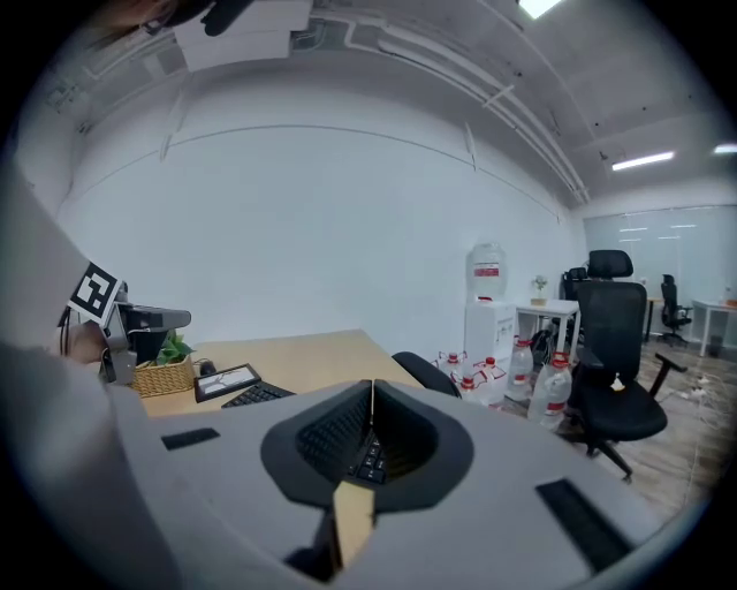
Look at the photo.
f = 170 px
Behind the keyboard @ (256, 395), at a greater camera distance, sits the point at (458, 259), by 83.1 centimeters.
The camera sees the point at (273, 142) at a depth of 77.8 centimeters.
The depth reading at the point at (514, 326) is 105.4 centimeters.
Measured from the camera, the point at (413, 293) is 109.9 centimeters away.
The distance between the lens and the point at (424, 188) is 107.2 centimeters.
